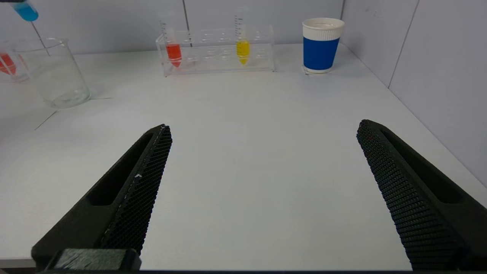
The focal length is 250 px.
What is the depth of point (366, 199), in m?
0.256
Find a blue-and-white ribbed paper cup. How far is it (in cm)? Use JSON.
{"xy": [322, 29], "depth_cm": 43.9}
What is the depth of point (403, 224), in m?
0.084
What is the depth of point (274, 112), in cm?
39.6
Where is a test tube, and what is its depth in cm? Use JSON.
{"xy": [241, 20], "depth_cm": 49.5}
